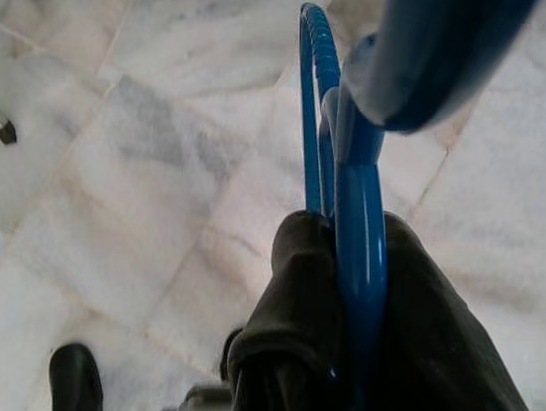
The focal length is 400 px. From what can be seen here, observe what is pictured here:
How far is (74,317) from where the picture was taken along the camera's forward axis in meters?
0.65

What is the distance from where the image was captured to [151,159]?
0.69 m

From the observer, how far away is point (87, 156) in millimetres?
694

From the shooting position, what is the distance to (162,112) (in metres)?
0.70

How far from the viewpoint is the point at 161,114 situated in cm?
70.1

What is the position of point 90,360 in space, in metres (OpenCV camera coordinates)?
(-0.288, 0.245, 0.640)

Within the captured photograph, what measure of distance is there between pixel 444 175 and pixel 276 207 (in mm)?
291

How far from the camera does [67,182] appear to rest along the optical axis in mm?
688

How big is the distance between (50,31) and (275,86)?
0.43 m

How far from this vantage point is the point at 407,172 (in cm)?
67.7

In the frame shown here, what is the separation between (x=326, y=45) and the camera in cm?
11.3

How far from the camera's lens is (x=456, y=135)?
685mm

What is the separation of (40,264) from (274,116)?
46.4 centimetres

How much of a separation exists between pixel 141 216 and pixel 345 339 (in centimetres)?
65.6

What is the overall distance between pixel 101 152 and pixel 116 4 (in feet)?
0.94

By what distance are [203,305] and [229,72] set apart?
40.2cm

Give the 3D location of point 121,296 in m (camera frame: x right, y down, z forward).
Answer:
(-0.246, 0.147, 0.656)

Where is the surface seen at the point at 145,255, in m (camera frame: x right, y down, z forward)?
(-0.211, 0.082, 0.665)
